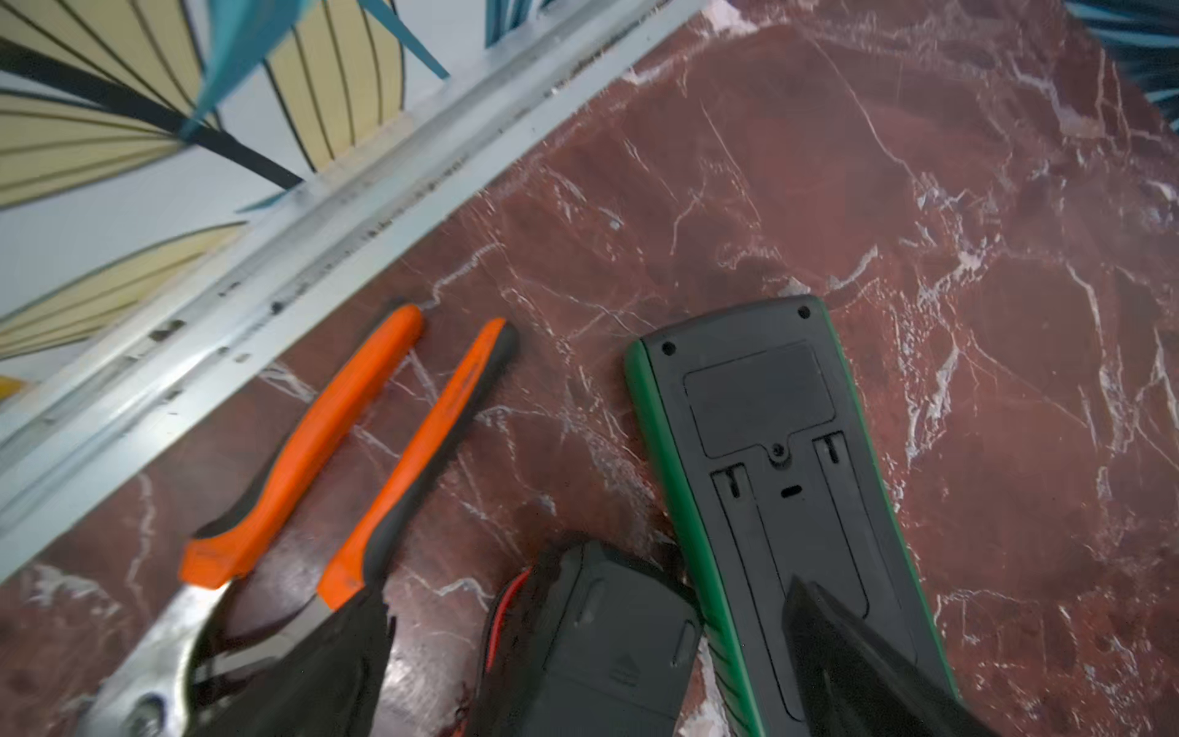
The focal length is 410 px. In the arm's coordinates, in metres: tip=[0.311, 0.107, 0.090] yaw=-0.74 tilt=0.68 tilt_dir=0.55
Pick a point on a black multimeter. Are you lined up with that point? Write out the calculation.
Black multimeter: pixel (594, 637)
Going straight down, the gripper lands at: (560, 554)
Gap right in the image: about 0.010 m
Gap up in the image: about -0.023 m
Image right, in the arm's axes = (cos(yaw), sin(yaw)) = (cos(-0.74), sin(-0.74)) = (0.738, -0.674)
Image up, in the arm's axes = (-sin(yaw), cos(yaw)) = (0.674, 0.738)
Move = gap right * image right + gap up * image up = 0.010 * (0.738, -0.674) + (-0.023) * (0.674, 0.738) = (-0.008, -0.024) m
Goal = tip + move = (0.311, 0.107) + (-0.008, -0.024) = (0.303, 0.083) m
Length of the move = sqrt((-0.008)^2 + (-0.024)^2) = 0.025 m
Lined up (within 0.02 m)? 0.025 >= 0.02, so no
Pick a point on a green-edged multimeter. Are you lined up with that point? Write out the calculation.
Green-edged multimeter: pixel (766, 477)
Going straight down, the gripper lands at: (560, 554)
Gap right in the image: about 0.077 m
Gap up in the image: about 0.021 m
Image right, in the arm's axes = (cos(yaw), sin(yaw)) = (cos(-0.74), sin(-0.74)) = (0.738, -0.674)
Image up, in the arm's axes = (-sin(yaw), cos(yaw)) = (0.674, 0.738)
Move = gap right * image right + gap up * image up = 0.077 * (0.738, -0.674) + 0.021 * (0.674, 0.738) = (0.071, -0.036) m
Goal = tip + move = (0.311, 0.107) + (0.071, -0.036) = (0.382, 0.071) m
Length of the move = sqrt(0.071^2 + (-0.036)^2) = 0.080 m
Lined up (within 0.02 m)? 0.080 >= 0.02, so no
